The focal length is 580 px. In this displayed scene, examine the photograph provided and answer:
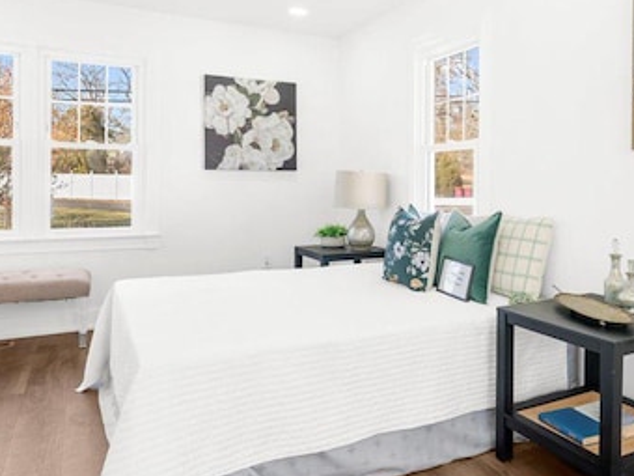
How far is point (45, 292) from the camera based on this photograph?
4.16 meters

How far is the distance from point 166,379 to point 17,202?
3.21m

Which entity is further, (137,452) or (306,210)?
(306,210)

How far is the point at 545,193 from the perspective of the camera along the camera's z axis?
2836mm

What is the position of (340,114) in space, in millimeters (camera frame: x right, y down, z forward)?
(233, -1155, 5377)

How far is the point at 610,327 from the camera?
197 centimetres

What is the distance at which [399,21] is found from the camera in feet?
13.9

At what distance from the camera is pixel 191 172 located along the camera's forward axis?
16.5ft

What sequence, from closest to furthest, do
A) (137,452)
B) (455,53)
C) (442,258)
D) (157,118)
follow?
(137,452)
(442,258)
(455,53)
(157,118)

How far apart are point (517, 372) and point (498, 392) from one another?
0.61 ft

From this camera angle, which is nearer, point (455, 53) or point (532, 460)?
point (532, 460)

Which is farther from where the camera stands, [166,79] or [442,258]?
[166,79]

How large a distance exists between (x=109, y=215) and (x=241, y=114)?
1.33 metres

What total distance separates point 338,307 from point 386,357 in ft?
1.54

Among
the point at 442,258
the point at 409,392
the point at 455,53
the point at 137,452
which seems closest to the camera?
the point at 137,452

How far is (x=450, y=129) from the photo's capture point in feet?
12.5

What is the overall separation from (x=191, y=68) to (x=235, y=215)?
1287 mm

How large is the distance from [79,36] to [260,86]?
1.41m

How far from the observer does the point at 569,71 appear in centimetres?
263

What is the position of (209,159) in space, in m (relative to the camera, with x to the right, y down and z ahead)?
(-0.87, -0.67, 5.04)

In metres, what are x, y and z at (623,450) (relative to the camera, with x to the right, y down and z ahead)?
(1.08, 0.75, 1.95)

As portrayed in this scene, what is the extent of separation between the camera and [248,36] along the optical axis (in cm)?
510

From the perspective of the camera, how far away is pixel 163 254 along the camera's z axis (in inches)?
197
